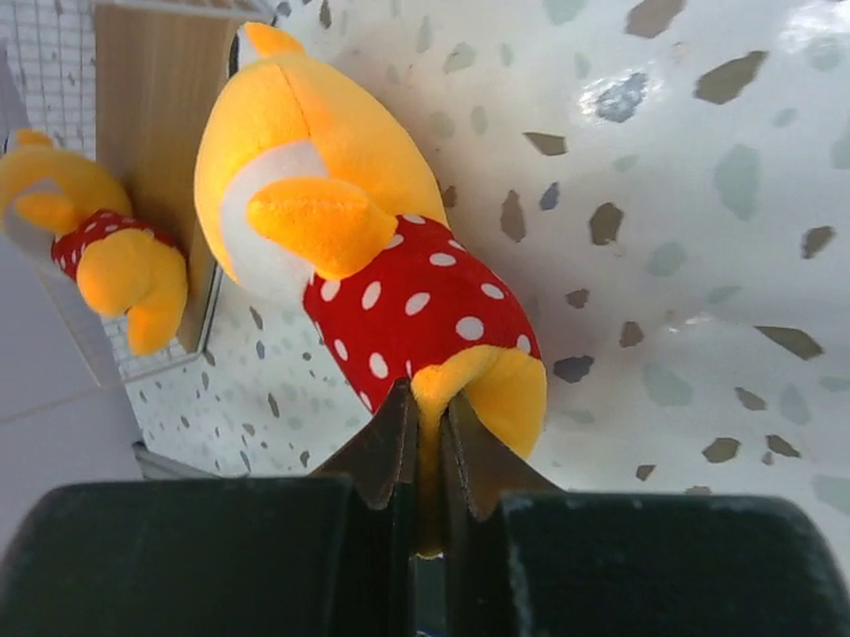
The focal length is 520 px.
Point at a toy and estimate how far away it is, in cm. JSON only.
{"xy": [67, 209], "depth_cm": 35.6}
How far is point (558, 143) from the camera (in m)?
0.192
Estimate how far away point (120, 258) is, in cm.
34.0
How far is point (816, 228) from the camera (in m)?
0.149
